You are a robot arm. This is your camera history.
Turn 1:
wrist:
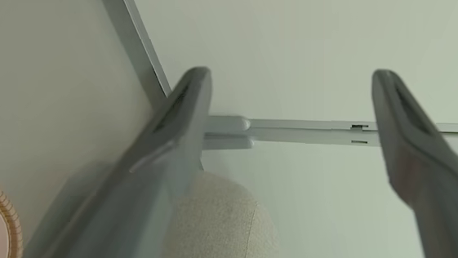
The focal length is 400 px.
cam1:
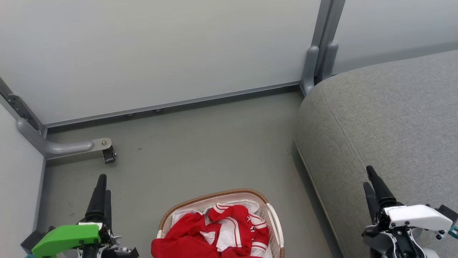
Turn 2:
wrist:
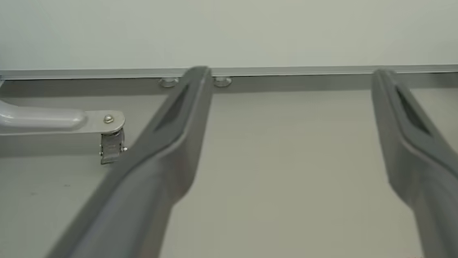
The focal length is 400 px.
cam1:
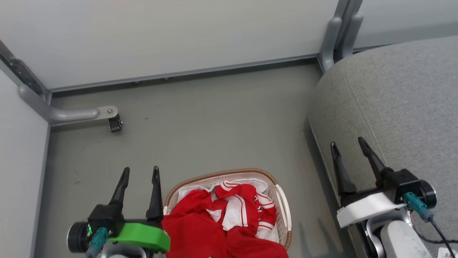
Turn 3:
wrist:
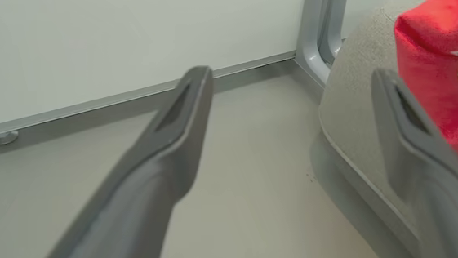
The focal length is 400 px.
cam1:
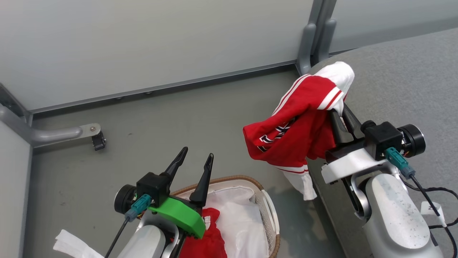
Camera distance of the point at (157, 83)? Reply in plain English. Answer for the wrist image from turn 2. The point at (157, 83) has a depth from the camera of 0.853 m.
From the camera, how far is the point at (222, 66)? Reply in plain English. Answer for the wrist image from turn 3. The point at (222, 66) sits 0.789 m from the camera.
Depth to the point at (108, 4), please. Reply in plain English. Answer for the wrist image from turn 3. The point at (108, 4) is at a depth of 0.609 m.
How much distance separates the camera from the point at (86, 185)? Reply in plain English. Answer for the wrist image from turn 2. In camera coordinates, the point at (86, 185) has a depth of 0.685 m.
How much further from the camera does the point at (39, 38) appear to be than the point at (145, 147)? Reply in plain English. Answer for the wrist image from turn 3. The difference in camera distance, the point at (39, 38) minus the point at (145, 147), is 0.509 m.
